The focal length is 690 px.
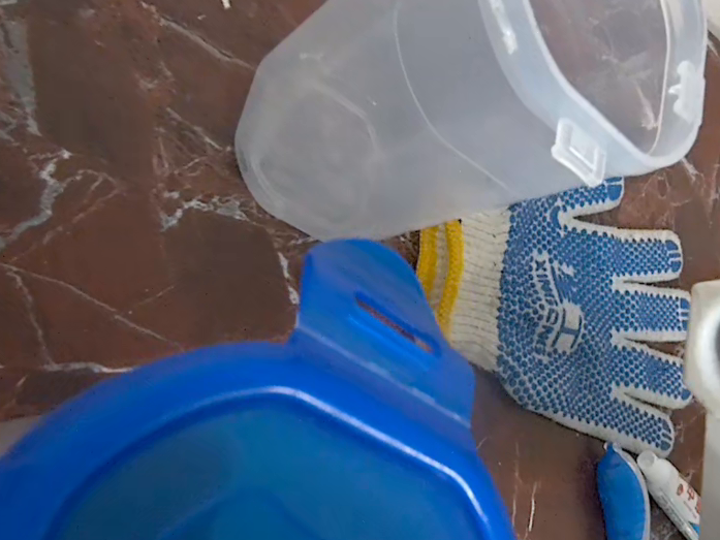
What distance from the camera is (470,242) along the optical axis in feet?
0.954

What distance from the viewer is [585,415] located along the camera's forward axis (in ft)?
1.093

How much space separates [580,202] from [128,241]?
0.228 m

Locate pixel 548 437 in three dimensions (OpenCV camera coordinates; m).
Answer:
(0.092, 0.076, 0.324)

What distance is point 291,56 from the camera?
0.746 feet

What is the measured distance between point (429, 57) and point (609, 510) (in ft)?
0.839

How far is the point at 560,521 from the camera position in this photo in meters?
0.320

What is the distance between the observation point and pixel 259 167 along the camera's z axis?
9.53 inches

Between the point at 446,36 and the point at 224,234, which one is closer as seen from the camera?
the point at 446,36

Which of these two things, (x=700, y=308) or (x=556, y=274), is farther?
(x=556, y=274)

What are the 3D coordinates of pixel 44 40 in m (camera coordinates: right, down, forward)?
(-0.090, -0.063, 0.227)

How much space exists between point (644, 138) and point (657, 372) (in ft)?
0.785

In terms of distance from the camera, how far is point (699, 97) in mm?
179

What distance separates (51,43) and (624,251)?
0.931 ft

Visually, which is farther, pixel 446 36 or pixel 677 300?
pixel 677 300

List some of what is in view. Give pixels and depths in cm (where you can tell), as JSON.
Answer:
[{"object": "empty clear cup", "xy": [460, 34]}, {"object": "blue-dotted glove", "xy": [575, 313], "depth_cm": 33.2}]

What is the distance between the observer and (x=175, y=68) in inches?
9.75

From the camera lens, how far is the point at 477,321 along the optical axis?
0.970 feet
